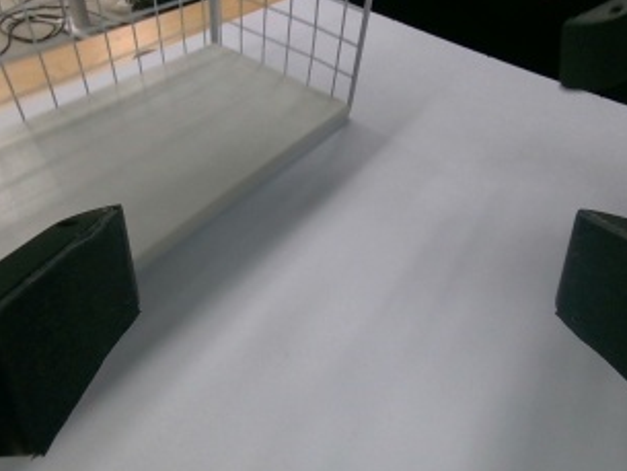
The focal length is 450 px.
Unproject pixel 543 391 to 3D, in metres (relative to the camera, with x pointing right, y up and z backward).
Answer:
(0.119, -0.081, -0.229)

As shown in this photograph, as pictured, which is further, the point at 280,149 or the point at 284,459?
the point at 280,149

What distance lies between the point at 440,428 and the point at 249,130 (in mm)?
233

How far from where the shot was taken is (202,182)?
0.285 meters

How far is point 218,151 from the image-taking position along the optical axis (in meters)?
0.309

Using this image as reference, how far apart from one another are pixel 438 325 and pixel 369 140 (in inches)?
6.85

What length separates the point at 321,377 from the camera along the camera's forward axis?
0.724 ft

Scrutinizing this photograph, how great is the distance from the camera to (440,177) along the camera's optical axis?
13.46 inches

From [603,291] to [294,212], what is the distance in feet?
0.755

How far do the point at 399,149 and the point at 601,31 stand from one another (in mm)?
246

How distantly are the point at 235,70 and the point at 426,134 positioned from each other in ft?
0.573

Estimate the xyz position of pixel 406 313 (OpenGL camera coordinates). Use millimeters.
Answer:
(52, -44, -253)

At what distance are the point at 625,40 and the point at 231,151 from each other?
239 mm

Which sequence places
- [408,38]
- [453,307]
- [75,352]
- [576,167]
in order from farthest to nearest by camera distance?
[408,38]
[576,167]
[453,307]
[75,352]

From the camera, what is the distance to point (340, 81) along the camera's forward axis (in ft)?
1.358

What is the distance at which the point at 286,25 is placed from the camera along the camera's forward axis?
484 mm

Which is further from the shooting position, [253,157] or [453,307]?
[253,157]

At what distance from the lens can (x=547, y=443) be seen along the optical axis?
21.0 cm

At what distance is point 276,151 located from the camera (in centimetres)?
31.5

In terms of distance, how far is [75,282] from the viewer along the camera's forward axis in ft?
0.229

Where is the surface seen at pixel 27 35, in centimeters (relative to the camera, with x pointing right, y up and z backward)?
(-105.6, 73.8, -164.3)

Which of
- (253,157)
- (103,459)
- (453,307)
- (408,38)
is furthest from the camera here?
(408,38)

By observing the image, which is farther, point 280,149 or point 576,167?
point 576,167
